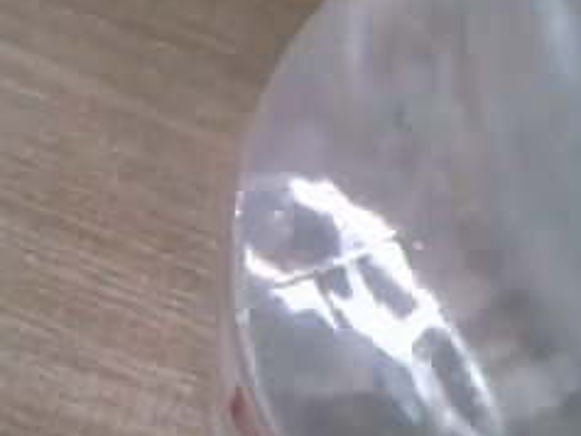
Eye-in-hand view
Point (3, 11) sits 8.8 inches from the camera.
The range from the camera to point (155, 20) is 8.9 inches.
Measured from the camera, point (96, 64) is 8.7 inches away.
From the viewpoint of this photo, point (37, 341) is 7.8 inches away.
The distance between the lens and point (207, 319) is 8.0 inches.
